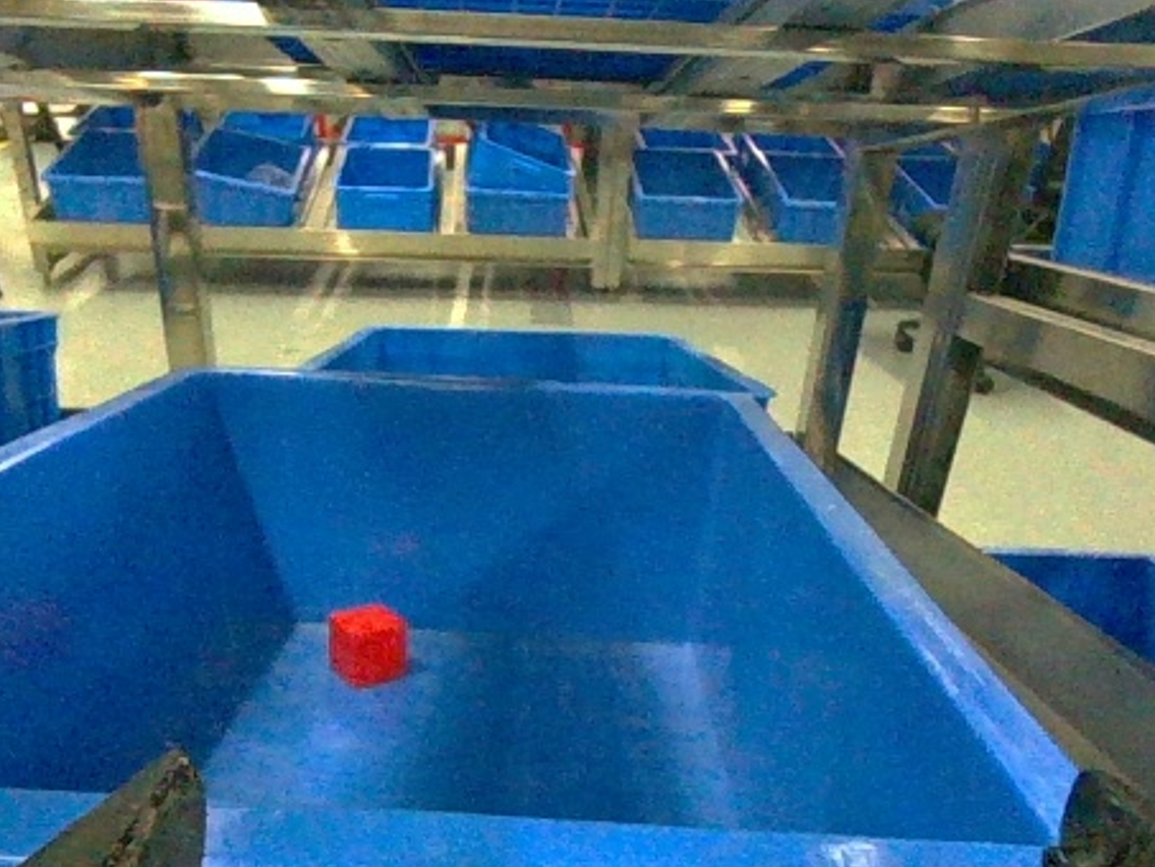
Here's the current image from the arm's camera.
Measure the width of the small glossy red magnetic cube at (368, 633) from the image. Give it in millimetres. ~45 mm
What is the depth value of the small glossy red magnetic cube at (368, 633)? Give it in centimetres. ~59.4 cm
